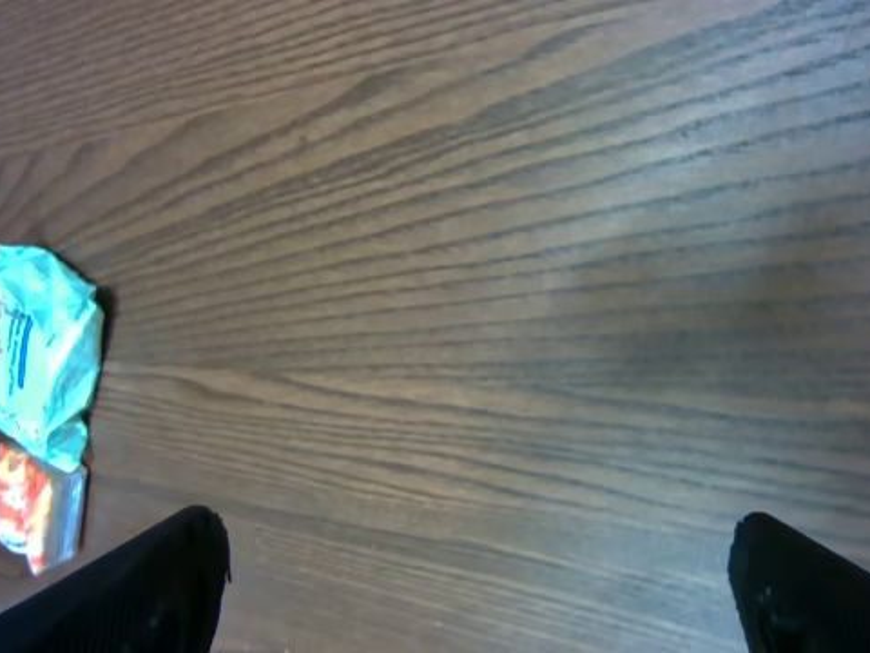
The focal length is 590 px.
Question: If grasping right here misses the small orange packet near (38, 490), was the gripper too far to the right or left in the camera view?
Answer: right

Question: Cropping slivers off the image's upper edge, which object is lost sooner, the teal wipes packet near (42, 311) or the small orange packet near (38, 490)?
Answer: the teal wipes packet

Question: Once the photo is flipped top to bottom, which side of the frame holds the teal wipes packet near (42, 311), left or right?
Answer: left

